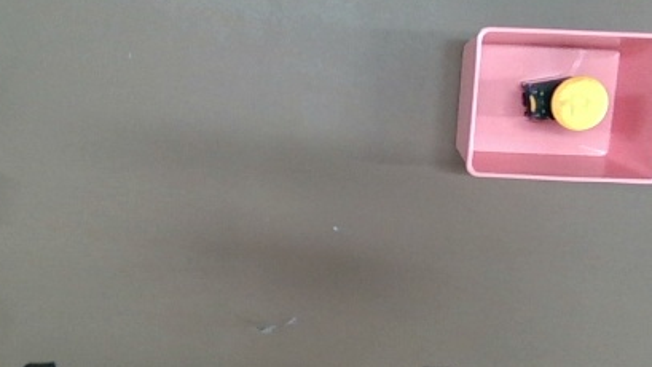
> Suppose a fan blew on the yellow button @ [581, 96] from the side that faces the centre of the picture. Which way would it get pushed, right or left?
right
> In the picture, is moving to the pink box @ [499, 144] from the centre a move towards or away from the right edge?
towards
